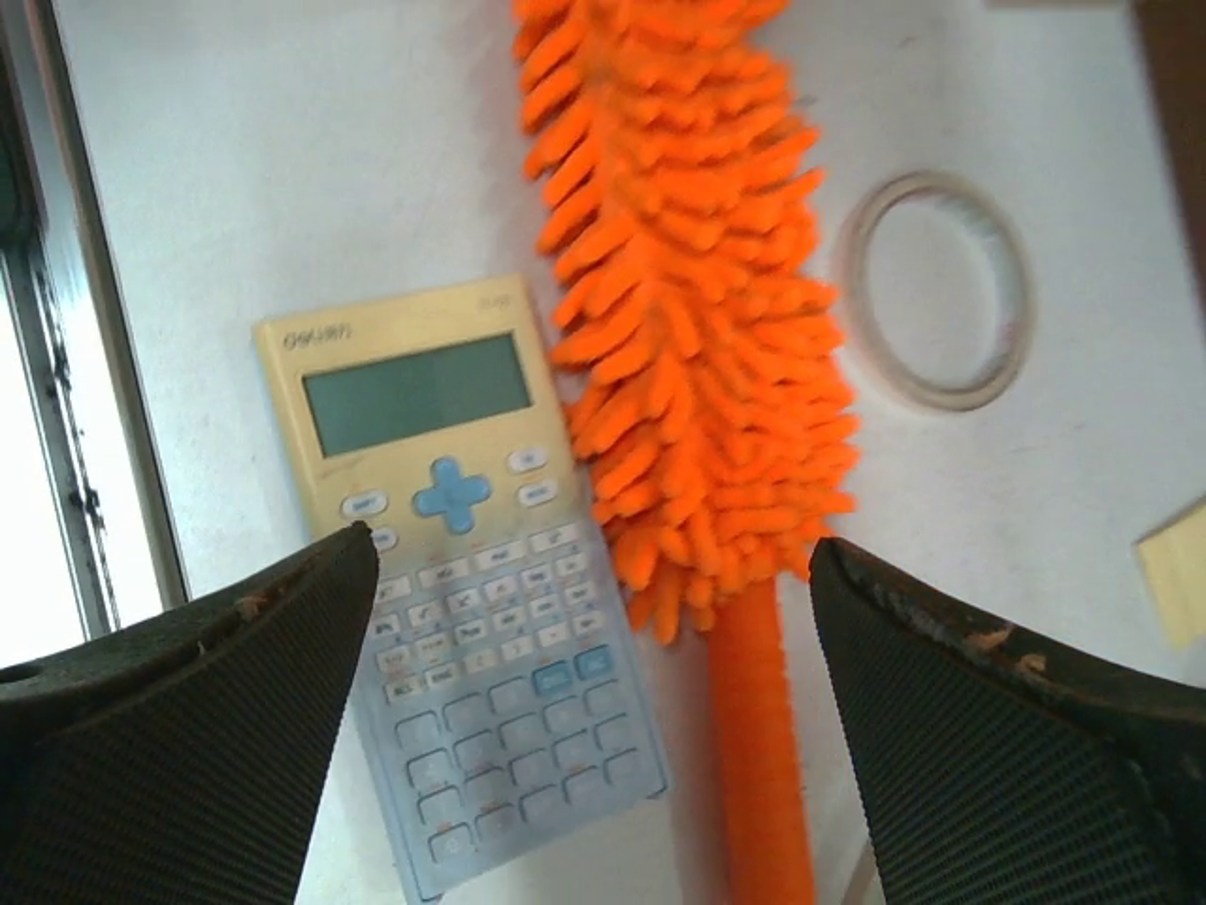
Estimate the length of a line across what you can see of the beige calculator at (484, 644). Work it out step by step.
Real span ≈ 15.6 cm
Edge pixels: (390, 301), (539, 843)
Span in the image = √((539 - 390)² + (843 - 301)²) = 562 px
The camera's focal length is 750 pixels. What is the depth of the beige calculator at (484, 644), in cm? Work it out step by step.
Distance from the camera = focal length · real span / span in the image = 750 · 15.6 / 562 = 20.8 cm
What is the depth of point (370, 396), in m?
0.20
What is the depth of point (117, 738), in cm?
7.1
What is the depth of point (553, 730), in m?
0.21
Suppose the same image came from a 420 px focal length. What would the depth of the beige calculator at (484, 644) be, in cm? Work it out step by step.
Distance from the camera = focal length · real span / span in the image = 420 · 15.6 / 562 = 11.7 cm
